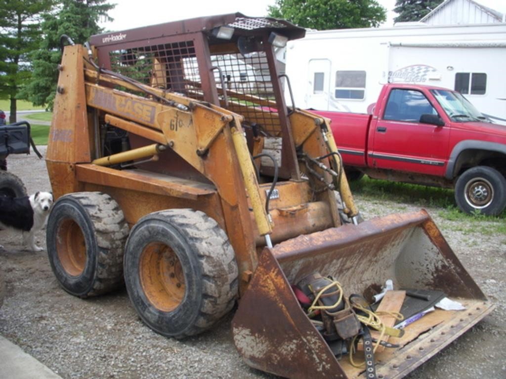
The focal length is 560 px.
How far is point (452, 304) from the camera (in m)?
4.336
